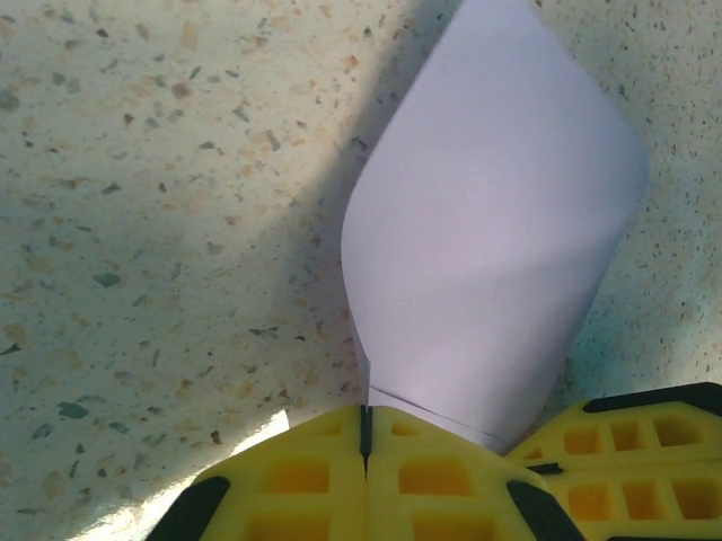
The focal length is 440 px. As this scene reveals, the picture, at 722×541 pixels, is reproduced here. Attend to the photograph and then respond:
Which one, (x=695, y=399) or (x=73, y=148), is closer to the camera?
(x=73, y=148)

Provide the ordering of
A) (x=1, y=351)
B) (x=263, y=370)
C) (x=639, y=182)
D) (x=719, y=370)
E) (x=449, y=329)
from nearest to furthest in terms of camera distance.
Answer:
(x=1, y=351), (x=263, y=370), (x=449, y=329), (x=639, y=182), (x=719, y=370)

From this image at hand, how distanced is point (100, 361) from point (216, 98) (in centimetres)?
5.9

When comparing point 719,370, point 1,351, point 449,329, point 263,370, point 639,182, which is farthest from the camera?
point 719,370

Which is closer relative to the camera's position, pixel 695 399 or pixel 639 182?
pixel 695 399

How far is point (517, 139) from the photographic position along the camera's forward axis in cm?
13.2

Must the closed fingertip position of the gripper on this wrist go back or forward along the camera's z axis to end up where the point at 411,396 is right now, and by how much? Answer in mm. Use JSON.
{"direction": "forward", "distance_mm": 30}

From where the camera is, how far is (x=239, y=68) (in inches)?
3.69

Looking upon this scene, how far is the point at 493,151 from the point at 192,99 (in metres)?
0.083

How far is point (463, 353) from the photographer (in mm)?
130

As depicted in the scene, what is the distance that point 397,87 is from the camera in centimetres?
11.3

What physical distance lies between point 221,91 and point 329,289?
0.051m

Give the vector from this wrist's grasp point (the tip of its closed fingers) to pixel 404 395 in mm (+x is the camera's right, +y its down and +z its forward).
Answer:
(11, 1, 29)

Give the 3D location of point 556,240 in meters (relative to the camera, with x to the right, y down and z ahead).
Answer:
(0.064, -0.010, 0.143)

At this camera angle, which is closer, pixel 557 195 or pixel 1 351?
pixel 1 351

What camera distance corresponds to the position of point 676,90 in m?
0.173

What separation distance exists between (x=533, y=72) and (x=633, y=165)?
62mm

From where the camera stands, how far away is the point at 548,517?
0.054 m

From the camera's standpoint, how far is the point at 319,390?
0.111 meters

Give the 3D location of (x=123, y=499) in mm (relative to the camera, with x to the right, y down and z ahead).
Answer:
(-50, 49, 92)

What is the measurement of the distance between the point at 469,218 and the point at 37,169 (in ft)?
0.333

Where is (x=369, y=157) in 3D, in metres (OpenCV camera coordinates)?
(0.002, -0.028, 0.111)

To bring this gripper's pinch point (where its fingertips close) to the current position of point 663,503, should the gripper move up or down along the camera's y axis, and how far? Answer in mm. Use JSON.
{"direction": "down", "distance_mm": 21}

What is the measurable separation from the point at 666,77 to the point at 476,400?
0.147m

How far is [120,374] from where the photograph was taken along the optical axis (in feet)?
0.292

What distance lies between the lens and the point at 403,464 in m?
0.067

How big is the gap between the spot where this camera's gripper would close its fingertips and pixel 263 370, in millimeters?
28
